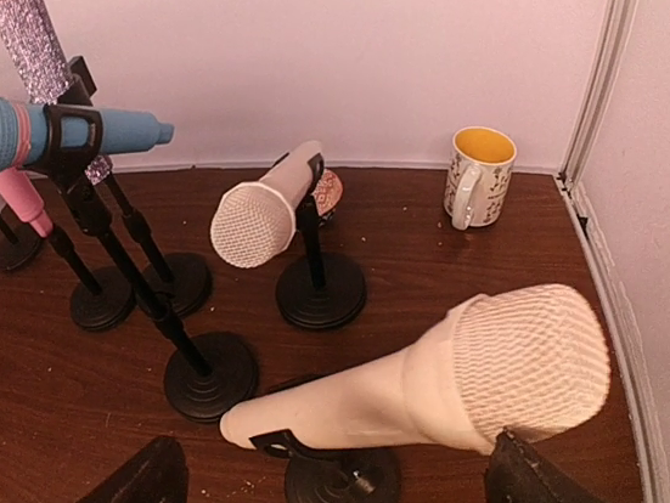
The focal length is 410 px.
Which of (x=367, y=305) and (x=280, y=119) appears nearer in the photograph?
(x=367, y=305)

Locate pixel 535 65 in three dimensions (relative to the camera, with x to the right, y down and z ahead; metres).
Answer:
(0.308, -0.283, 0.536)

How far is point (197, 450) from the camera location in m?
0.39

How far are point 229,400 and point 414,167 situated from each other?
18.85 inches

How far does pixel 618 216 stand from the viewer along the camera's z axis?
528mm

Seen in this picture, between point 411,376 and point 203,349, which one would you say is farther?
point 203,349

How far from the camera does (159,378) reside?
448mm

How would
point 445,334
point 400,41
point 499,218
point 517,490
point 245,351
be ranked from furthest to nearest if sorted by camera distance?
point 499,218
point 400,41
point 245,351
point 445,334
point 517,490

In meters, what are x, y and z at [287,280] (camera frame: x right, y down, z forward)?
(-0.059, 0.036, 0.515)

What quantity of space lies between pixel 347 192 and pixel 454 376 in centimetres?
55.1

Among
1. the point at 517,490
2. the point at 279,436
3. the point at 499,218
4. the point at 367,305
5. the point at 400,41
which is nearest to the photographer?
the point at 517,490

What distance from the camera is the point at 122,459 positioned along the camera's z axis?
0.38 metres

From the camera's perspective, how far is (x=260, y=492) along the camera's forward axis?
1.185ft

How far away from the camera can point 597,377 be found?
0.288 feet

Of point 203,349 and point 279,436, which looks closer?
point 279,436

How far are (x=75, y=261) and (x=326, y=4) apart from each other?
48.4cm

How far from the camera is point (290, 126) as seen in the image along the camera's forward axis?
0.67 m

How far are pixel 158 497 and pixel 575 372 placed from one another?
0.333 feet

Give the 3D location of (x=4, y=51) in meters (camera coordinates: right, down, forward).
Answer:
(-0.638, -0.381, 0.550)

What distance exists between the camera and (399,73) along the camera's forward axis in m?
0.58

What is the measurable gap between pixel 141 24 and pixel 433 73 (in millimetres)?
466

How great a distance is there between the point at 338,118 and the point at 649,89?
0.48 meters

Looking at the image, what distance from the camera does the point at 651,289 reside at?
43.6cm
